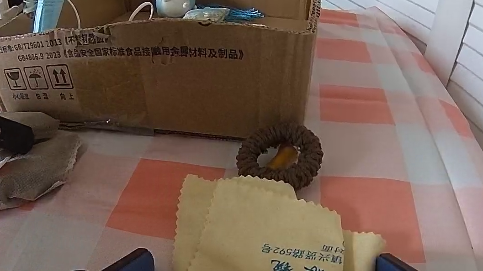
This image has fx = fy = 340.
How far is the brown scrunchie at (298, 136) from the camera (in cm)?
19.5
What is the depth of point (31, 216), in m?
0.17
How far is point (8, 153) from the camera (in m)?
0.17
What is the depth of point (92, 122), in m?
0.22
